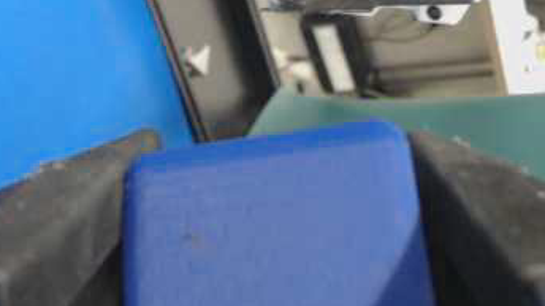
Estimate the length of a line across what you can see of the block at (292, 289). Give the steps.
Actual span ≈ 3.4 cm
Edges: (124, 299), (430, 281)
Span in pixels = √((430 − 124)² + (299 − 281)²) = 307 px
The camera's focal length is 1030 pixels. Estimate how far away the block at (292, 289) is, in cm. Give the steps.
Depth = focal length × actual span / span in pixels = 1030 × 3.4 / 307 = 11.4 cm
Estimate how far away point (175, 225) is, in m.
0.119
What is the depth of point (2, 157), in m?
0.610
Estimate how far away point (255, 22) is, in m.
0.914
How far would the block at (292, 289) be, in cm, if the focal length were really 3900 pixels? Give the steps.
Depth = focal length × actual span / span in pixels = 3900 × 3.4 / 307 = 43.2 cm
